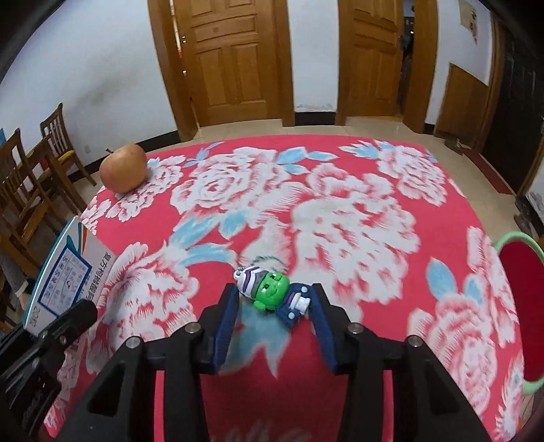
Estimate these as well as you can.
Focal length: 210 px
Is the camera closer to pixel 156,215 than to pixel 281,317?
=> No
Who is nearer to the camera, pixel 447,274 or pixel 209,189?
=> Pixel 447,274
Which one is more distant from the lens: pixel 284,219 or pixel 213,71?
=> Pixel 213,71
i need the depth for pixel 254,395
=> 3.7 inches
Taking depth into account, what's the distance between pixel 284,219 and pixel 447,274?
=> 6.0 inches
